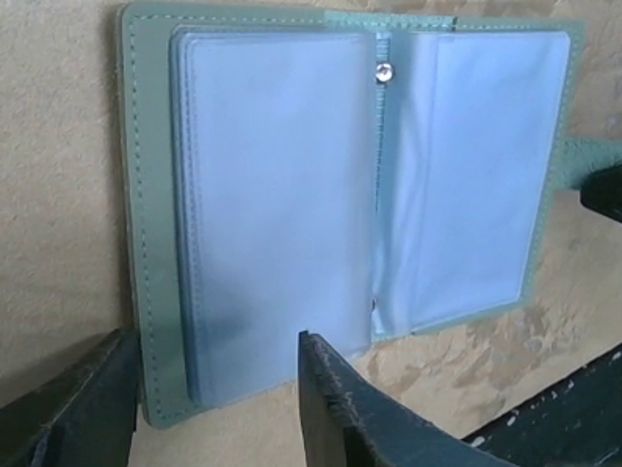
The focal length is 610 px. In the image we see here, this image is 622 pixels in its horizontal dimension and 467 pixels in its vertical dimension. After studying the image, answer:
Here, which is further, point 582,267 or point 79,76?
point 582,267

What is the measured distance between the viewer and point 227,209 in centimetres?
15.0

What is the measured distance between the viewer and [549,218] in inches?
10.38

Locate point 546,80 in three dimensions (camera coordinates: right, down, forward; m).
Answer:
(0.076, -0.049, 0.206)

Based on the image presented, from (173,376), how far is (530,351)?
18.6 centimetres

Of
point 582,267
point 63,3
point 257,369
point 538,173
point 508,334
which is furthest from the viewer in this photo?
point 582,267

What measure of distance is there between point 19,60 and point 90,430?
76mm

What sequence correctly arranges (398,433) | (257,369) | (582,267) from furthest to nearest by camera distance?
(582,267) → (257,369) → (398,433)

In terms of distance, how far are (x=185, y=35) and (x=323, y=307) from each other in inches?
3.31

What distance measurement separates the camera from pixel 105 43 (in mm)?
131

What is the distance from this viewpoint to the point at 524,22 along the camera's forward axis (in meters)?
0.214

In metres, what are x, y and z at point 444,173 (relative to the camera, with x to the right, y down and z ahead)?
(0.041, -0.019, 0.197)

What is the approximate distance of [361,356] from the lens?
0.212 meters

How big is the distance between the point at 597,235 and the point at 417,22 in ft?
0.535

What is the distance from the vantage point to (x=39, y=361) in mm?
139

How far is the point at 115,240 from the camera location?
0.472ft

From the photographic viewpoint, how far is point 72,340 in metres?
0.143

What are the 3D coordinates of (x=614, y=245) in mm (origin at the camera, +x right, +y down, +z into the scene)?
(145, 6, 308)

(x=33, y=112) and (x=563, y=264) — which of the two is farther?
(x=563, y=264)

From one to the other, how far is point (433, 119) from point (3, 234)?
0.126 meters

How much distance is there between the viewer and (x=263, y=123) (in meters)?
0.150

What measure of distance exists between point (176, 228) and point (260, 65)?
1.73 inches

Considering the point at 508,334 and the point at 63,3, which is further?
the point at 508,334
